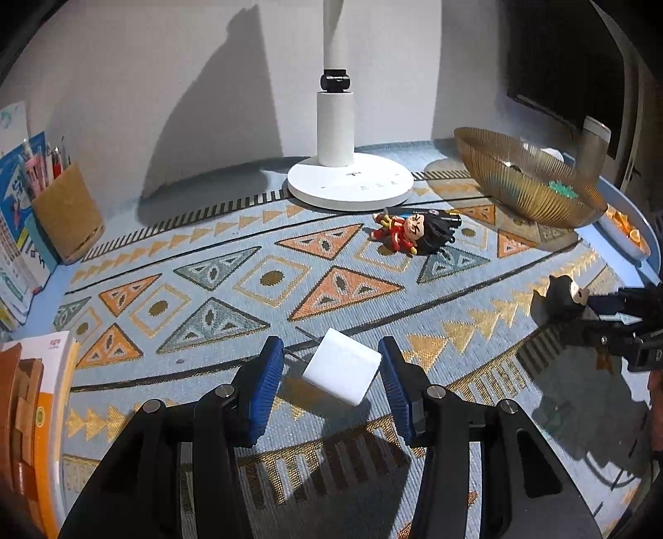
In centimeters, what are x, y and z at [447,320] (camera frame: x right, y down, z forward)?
(8.2, 3.0, 16.1)

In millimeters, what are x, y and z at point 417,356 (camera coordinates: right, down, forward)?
(54, 49, 143)

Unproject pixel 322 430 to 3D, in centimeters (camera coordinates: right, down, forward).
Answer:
(-0.3, 7.9, 11.4)

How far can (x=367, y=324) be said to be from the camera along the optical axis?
162 mm

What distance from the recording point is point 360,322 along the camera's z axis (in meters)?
0.163

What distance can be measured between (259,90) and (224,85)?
0.050 metres

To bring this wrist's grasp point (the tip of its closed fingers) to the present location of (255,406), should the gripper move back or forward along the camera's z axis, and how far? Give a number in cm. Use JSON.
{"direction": "back", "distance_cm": 5.9}

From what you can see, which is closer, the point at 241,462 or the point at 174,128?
the point at 241,462

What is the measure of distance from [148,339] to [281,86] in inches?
13.50

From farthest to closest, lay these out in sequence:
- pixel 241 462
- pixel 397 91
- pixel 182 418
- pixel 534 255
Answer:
pixel 397 91 > pixel 534 255 > pixel 241 462 > pixel 182 418

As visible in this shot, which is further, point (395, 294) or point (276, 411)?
point (395, 294)

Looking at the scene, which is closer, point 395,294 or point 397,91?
point 395,294

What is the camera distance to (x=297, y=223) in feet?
0.811

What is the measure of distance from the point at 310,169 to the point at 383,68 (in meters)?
0.213

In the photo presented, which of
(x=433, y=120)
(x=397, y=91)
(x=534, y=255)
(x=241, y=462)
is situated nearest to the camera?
(x=241, y=462)

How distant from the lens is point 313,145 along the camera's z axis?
35.6 cm

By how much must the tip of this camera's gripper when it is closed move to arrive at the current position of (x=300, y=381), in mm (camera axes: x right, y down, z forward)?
(-16, 24, 4)

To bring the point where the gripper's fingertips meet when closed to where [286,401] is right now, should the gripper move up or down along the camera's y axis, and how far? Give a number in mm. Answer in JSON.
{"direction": "down", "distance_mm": 33}

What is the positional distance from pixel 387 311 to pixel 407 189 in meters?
0.160

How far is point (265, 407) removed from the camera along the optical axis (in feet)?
0.264

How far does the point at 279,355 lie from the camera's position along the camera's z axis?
107 mm

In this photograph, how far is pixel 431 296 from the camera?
6.95 inches

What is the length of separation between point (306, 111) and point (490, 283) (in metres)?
0.327

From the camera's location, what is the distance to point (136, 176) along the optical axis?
0.284 meters

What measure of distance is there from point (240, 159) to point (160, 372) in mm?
315

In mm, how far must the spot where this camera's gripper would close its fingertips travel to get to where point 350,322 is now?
37

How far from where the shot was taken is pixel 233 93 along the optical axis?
0.264 meters
